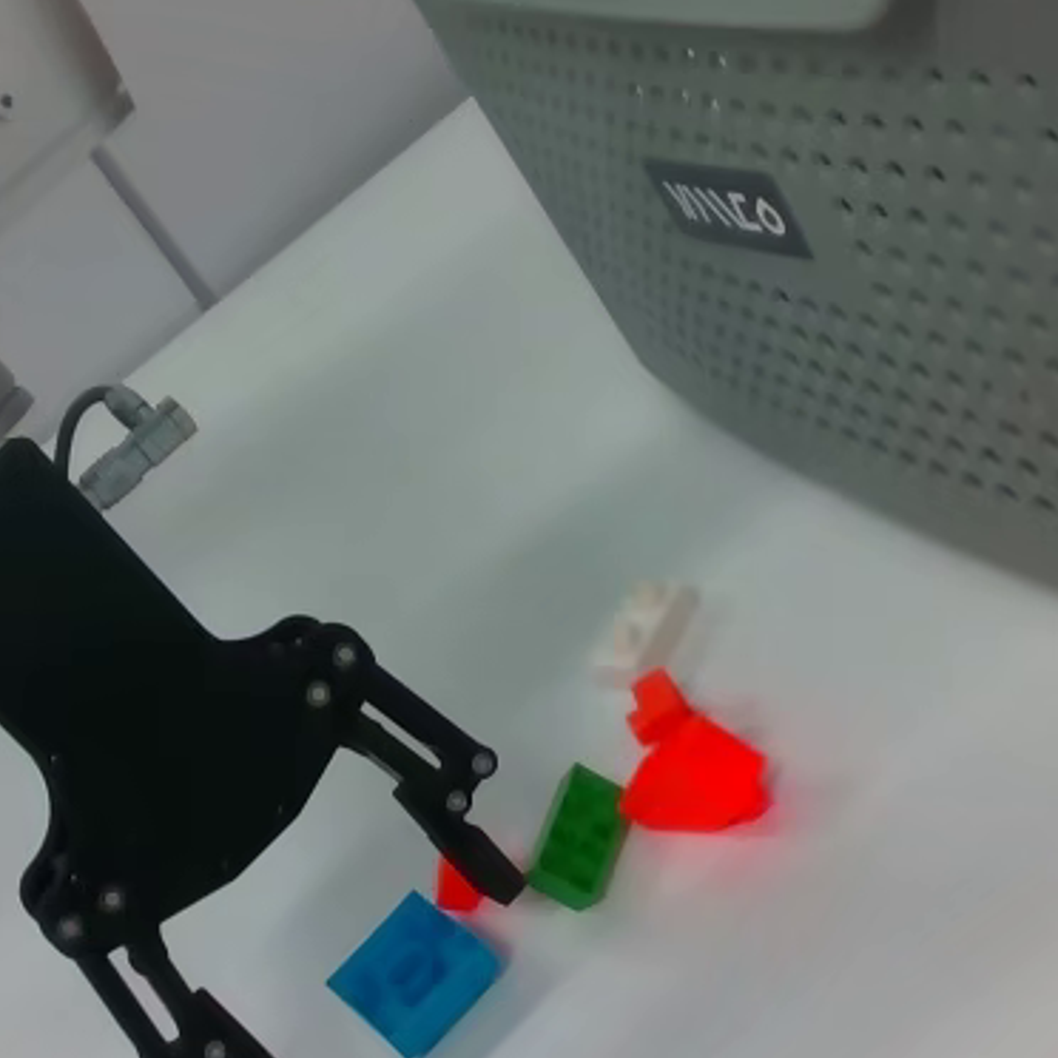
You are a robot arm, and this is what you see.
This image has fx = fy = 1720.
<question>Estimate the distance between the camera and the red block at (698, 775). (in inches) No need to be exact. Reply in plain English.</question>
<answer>The camera sees the red block at (698, 775) at a depth of 15 in.</answer>
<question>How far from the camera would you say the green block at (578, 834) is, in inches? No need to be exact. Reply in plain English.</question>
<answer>The depth at the green block at (578, 834) is 16 in.</answer>
